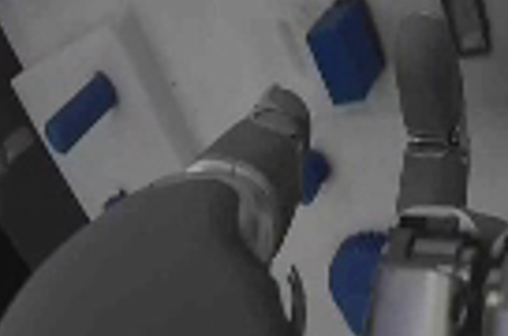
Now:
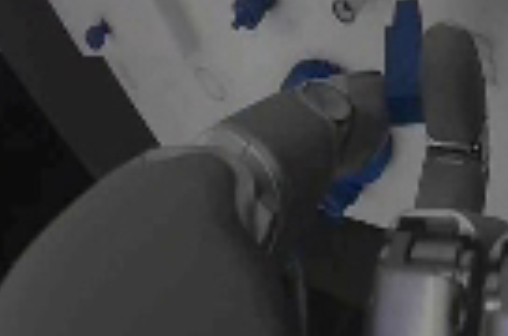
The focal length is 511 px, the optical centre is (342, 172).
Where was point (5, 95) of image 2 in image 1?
out of view
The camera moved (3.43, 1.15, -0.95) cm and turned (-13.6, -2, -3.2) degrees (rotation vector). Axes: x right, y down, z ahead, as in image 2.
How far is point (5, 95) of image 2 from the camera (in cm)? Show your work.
In image 1: out of view, so can't triangulate
Depth by eye ~ 126.7 cm
